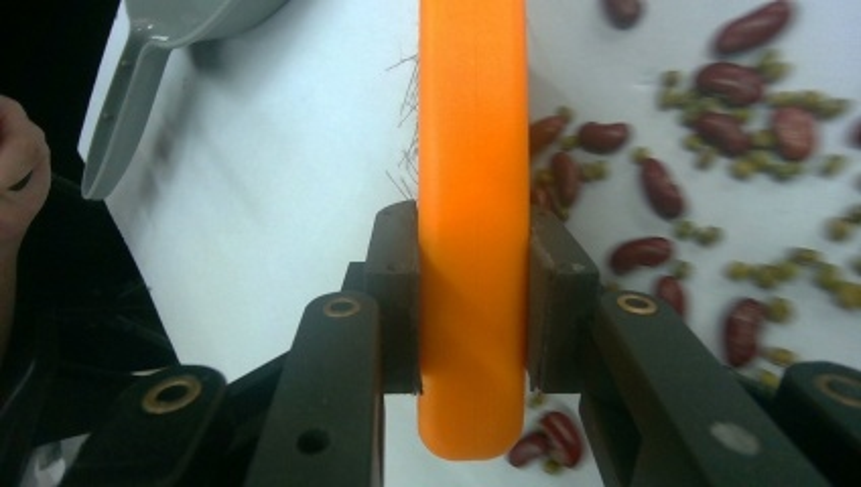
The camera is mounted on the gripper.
Distance, the handle at pixel (130, 98) to the orange bar at pixel (474, 116), in cm? Round it.
25cm

Check whether the width of the handle at pixel (130, 98) is under 6cm. Write 1 for yes and 0 for no.
1

